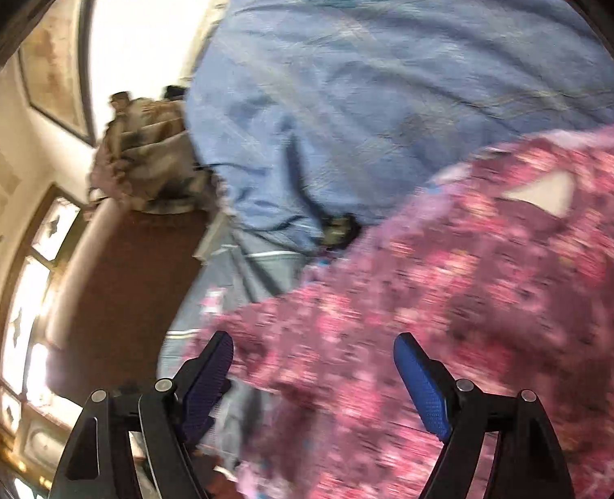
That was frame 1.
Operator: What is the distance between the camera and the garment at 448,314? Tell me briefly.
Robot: The camera is 7.0 in from the garment at 448,314.
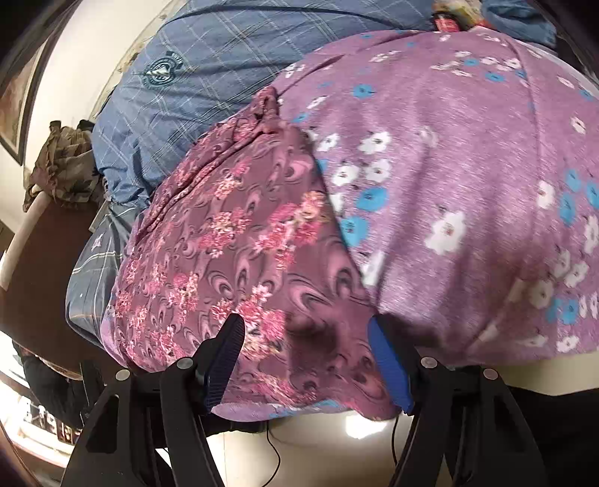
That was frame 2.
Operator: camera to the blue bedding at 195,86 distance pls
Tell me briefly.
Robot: I'd estimate 16.2 in.
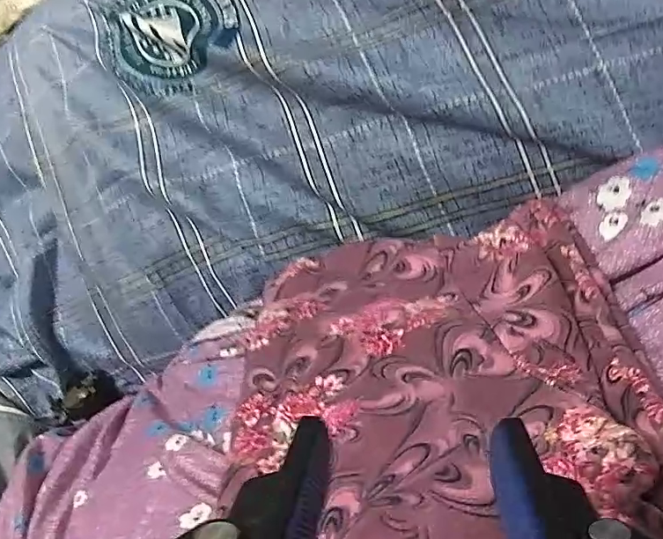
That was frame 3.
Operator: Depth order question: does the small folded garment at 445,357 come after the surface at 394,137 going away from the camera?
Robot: Nope
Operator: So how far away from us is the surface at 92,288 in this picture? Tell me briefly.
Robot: Roughly 20.6 in.
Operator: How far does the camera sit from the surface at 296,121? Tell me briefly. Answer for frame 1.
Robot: The depth is 12.8 in.
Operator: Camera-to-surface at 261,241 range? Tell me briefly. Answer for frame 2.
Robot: The surface at 261,241 sits about 7.0 in away.
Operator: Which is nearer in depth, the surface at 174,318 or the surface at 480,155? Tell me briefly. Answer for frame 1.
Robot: I'd say the surface at 480,155.
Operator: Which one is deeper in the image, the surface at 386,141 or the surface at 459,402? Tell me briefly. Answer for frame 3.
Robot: The surface at 386,141, by depth.
